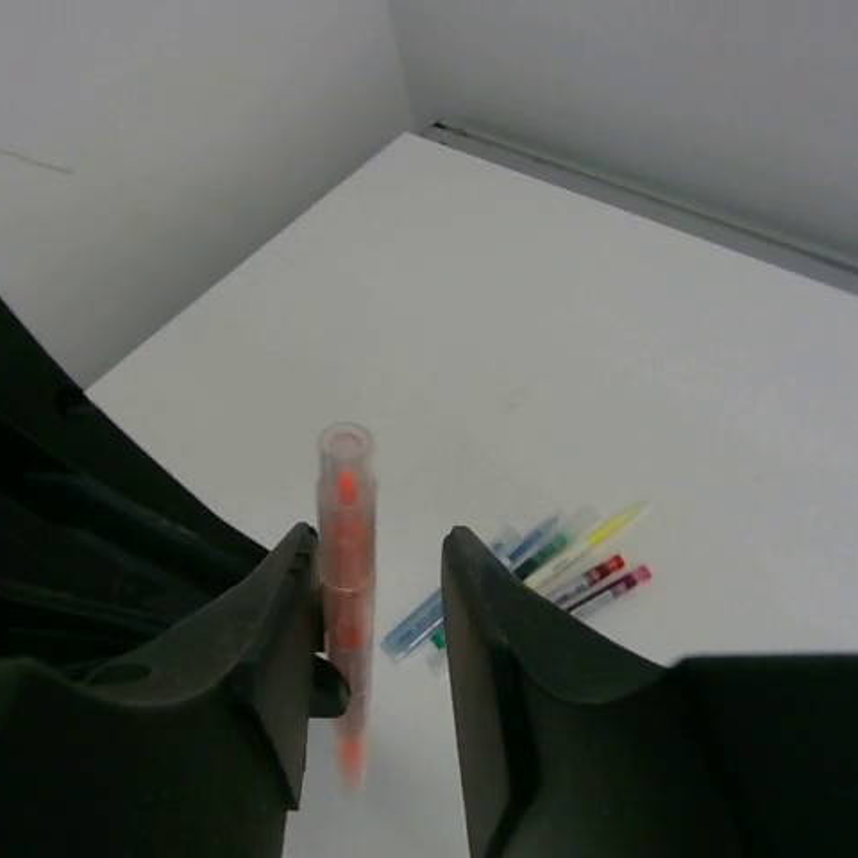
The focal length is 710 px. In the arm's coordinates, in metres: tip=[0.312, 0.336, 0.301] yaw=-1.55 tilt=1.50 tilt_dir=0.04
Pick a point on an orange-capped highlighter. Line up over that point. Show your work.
Orange-capped highlighter: pixel (347, 487)
Spot straight below the gripper: (522, 807)
Offset right in the image ≈ 0.006 m (measured parallel to the ground, though from here the point appears left of the landing spot)
Offset up in the image ≈ -0.013 m (measured parallel to the ground, though from here the point appears above the landing spot)
Image right, in the arm's axes = (cos(yaw), sin(yaw)) = (cos(-1.55), sin(-1.55)) = (0.021, -1.000)
Image up, in the arm's axes = (-sin(yaw), cos(yaw)) = (1.000, 0.021)
Move = offset right × image right + offset up × image up = 0.006 × (0.021, -1.000) + (-0.013) × (1.000, 0.021) = (-0.013, -0.006) m
New position = tip + move = (0.312, 0.336) + (-0.013, -0.006) = (0.299, 0.330) m
Length of the move = √((-0.013)² + (-0.006)²) = 0.014 m
Lined up to begin with (within 0.02 m)? 0.014 < 0.02, so yes
